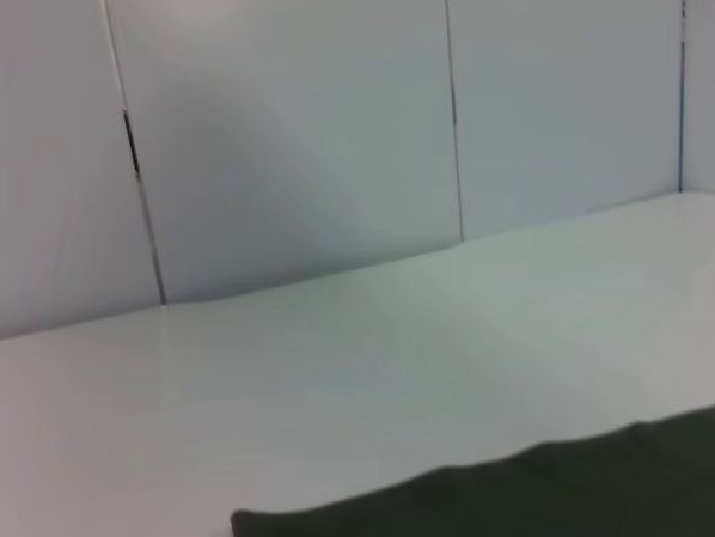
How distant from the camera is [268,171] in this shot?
83.1 centimetres

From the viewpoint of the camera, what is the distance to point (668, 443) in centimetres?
45.8

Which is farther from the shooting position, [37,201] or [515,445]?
[37,201]

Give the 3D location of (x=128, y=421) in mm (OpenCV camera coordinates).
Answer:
(-178, 119, 566)

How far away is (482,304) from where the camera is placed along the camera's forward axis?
0.734 m

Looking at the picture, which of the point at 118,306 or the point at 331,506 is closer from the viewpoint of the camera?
the point at 331,506

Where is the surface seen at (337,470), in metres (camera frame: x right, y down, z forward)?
(-0.013, 0.130, 0.468)

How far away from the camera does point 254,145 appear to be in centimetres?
81.7

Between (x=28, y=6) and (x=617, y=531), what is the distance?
0.685 metres

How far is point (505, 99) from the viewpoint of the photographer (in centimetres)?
92.3

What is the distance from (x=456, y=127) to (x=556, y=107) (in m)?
0.150

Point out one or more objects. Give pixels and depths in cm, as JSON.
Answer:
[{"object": "shirt", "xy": [548, 499], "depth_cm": 41.6}]

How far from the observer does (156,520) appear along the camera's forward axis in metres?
0.437

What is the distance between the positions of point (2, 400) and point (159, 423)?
0.171 metres

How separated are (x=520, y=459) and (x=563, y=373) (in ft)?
0.430

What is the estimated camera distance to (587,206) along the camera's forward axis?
102.5cm

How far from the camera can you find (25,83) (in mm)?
724
